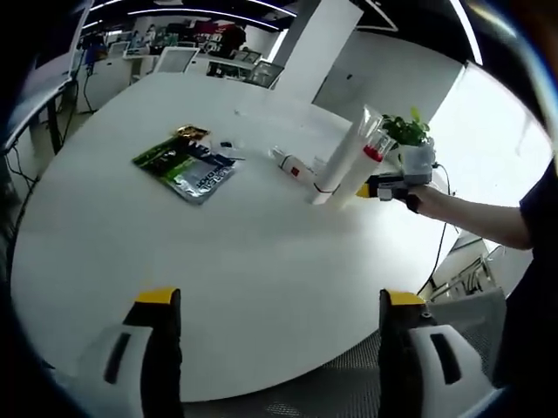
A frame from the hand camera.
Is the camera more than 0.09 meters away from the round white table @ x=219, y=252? yes
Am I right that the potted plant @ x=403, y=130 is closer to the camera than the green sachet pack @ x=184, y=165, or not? no
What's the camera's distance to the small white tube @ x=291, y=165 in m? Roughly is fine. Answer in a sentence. The distance from the camera to the small white tube @ x=291, y=165 is 0.34 meters.
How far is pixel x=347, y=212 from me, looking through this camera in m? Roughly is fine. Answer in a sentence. Along the camera's viewing axis, pixel x=347, y=212 is 0.35 meters out.
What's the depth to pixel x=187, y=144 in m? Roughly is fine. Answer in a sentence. From the viewpoint of this photo, pixel x=187, y=144 is 0.29 meters away.
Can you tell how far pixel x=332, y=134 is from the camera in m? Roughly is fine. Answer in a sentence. Relative to the camera, pixel x=332, y=134 sits at a depth of 0.70 meters.
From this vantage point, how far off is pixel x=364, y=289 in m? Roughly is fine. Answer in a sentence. The photo places pixel x=364, y=289 at a depth of 0.24 meters.
